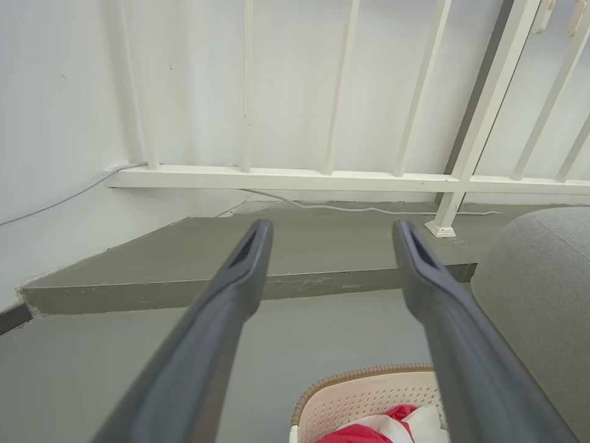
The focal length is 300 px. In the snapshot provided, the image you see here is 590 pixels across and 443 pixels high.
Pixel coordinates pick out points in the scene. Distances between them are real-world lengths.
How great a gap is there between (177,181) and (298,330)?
411mm

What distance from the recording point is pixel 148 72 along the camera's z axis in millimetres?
586

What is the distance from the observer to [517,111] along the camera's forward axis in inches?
35.41

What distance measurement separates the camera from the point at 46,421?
48.2 cm

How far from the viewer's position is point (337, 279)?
28.25 inches

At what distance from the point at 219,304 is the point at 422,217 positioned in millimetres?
977

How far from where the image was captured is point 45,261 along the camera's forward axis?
2.002 feet

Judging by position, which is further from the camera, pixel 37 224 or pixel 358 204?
pixel 358 204

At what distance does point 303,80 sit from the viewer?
0.823 metres

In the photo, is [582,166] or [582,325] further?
[582,166]

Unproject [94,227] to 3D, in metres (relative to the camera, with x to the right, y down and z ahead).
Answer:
(-0.418, 0.012, 0.659)

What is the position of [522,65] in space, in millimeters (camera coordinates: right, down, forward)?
(686, -473, 815)

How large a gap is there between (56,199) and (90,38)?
0.950 feet

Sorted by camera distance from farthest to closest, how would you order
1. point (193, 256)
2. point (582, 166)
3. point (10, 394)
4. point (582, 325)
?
point (582, 166)
point (193, 256)
point (10, 394)
point (582, 325)

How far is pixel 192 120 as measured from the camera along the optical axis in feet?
2.415

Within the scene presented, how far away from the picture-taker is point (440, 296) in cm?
7.0

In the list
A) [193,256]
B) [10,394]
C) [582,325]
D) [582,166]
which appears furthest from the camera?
[582,166]

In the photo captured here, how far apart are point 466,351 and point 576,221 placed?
24.33 inches

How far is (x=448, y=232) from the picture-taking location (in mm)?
872

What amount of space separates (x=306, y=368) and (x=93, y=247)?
1.699 ft

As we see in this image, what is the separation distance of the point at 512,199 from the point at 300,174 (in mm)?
922

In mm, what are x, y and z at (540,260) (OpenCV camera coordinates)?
(418, 68, 469)
